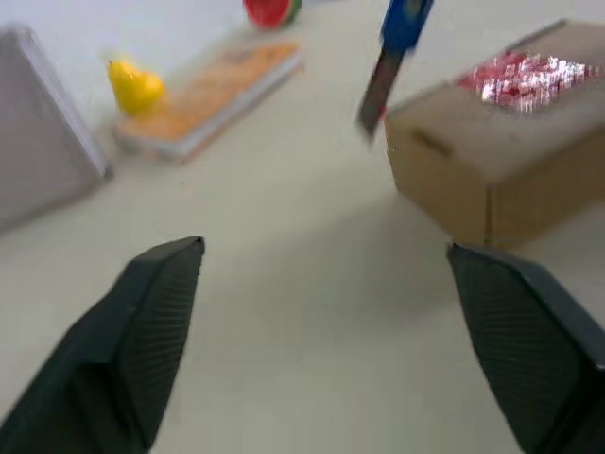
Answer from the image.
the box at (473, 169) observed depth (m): 0.16
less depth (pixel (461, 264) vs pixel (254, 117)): pixel (461, 264)
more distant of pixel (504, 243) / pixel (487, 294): pixel (504, 243)
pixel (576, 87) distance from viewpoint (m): 0.18
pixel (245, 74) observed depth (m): 0.44
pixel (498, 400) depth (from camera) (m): 0.08
